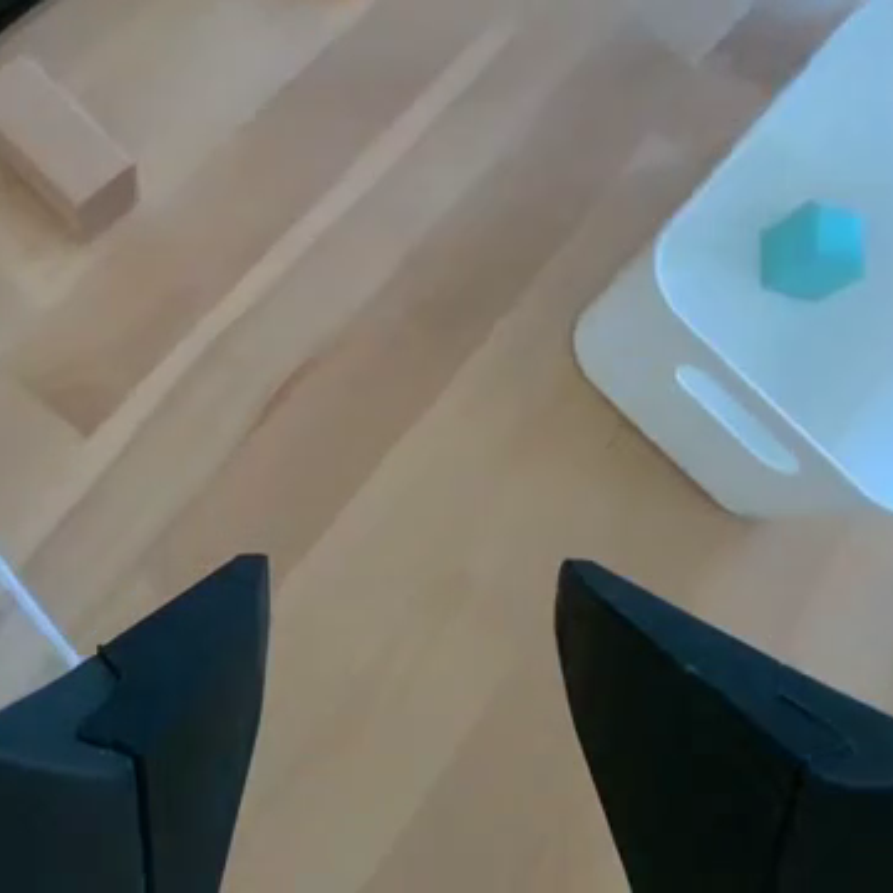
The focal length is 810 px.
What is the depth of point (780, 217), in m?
0.400
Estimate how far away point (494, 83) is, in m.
0.393
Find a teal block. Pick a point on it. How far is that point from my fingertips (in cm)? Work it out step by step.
Where the fingertips would meet: pixel (416, 594), depth ≈ 11.0 cm
Teal block: pixel (812, 246), depth ≈ 36.5 cm
Ahead = object depth - fingertip depth = 36.5 - 11.0 = 25.5 cm
Right of the fingertips ≈ 20.5 cm
Down from the fingertips ≈ -11.4 cm
Total distance = √(ahead² + right² + down²) = √(25.5² + 20.5² + (-11.4)²) = 34.6 cm
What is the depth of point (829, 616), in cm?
36.0
